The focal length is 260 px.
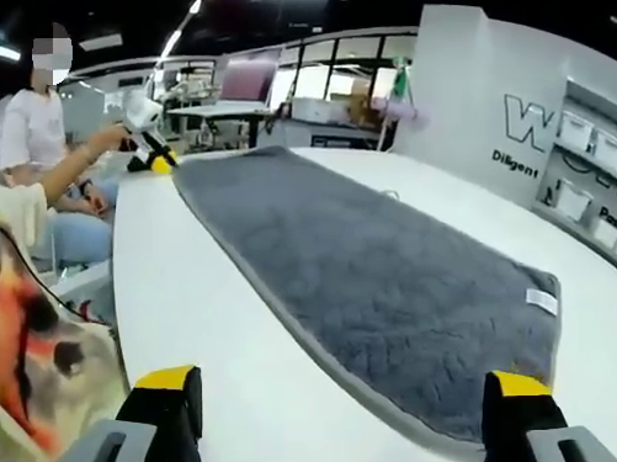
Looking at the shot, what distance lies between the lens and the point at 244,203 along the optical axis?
372 millimetres

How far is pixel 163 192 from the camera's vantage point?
15.76 inches

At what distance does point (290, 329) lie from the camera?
181mm

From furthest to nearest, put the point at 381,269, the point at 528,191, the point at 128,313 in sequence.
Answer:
the point at 528,191
the point at 381,269
the point at 128,313

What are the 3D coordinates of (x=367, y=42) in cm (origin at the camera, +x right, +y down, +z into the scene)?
(84.7, -313.1, 339.3)

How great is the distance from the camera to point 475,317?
0.199 meters

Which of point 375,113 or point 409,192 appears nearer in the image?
point 409,192

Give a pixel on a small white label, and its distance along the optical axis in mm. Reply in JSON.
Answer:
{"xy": [541, 298], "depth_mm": 224}

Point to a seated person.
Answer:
(44, 157)

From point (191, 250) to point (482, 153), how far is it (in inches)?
109.77

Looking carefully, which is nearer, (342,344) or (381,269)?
(342,344)

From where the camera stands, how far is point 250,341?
167mm

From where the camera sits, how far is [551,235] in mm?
526

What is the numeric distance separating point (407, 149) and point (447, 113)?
637 mm

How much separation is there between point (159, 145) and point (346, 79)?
427.9cm

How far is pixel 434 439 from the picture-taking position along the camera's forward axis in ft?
0.338

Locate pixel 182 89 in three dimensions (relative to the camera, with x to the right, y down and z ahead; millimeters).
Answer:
(-2309, -2572, 3812)

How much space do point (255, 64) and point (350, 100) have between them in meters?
2.196

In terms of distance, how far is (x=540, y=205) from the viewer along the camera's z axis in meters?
1.387
